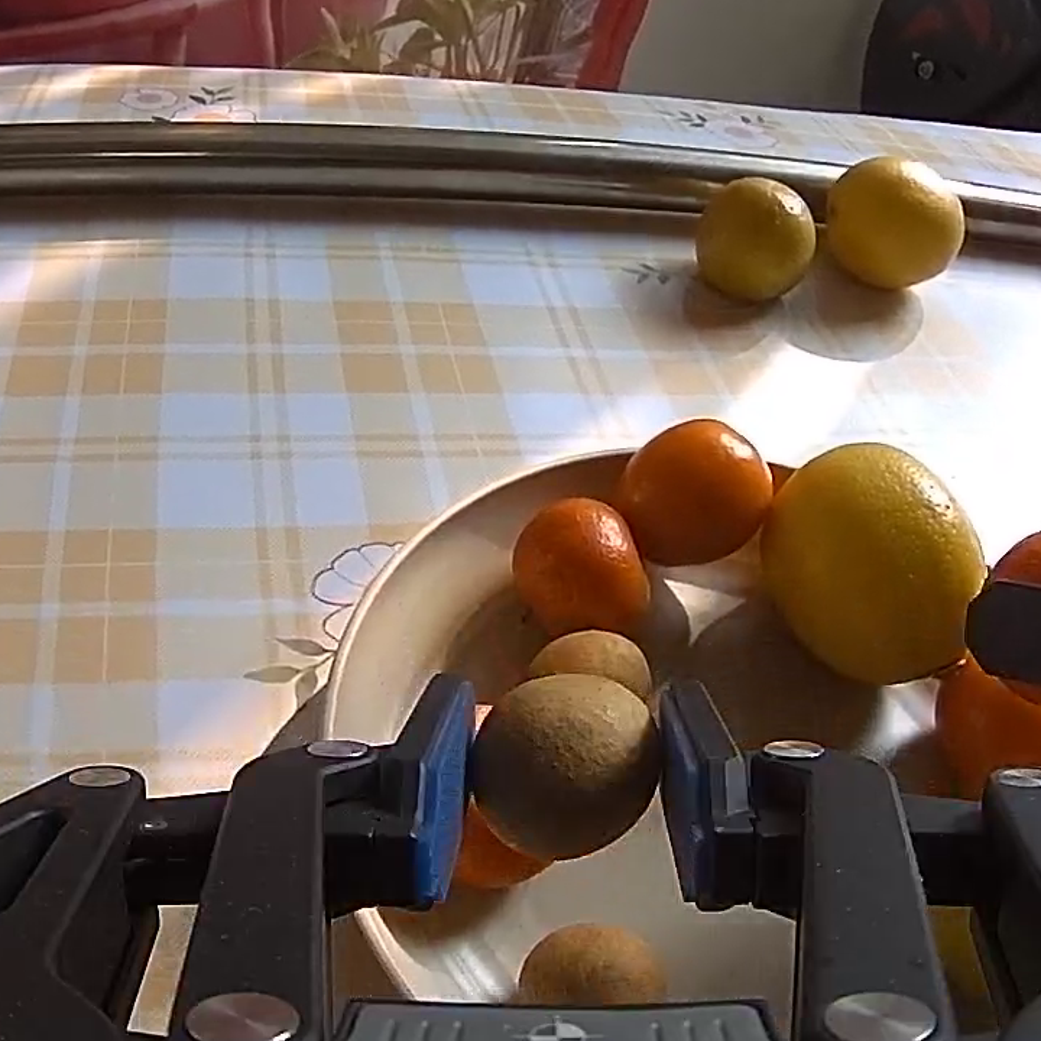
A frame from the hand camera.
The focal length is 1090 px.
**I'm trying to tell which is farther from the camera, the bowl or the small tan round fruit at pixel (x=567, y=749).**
bowl

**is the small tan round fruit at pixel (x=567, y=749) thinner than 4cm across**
Yes

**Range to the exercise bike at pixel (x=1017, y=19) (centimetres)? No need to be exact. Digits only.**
121

